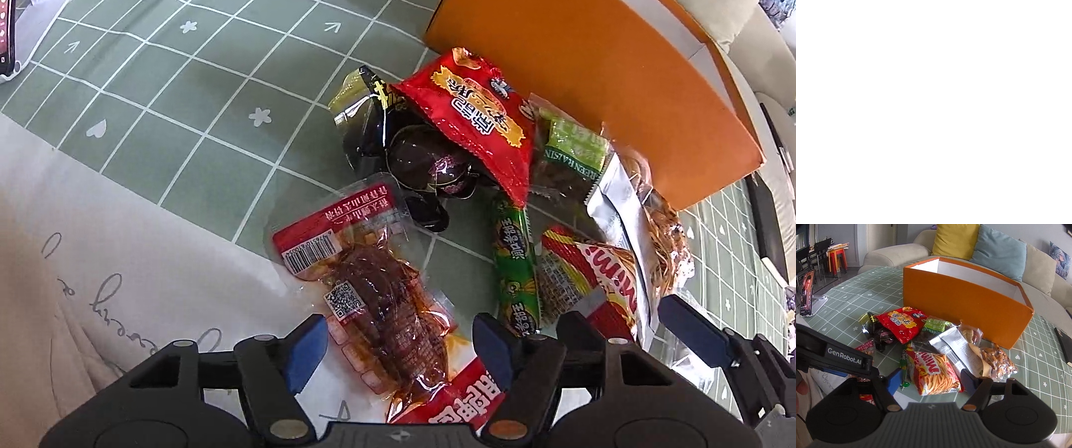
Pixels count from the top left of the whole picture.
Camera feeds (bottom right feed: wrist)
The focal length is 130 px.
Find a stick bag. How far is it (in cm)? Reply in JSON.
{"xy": [935, 372], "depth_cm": 15.7}
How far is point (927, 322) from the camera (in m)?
0.24
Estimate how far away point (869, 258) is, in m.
0.71
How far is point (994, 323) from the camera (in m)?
0.24
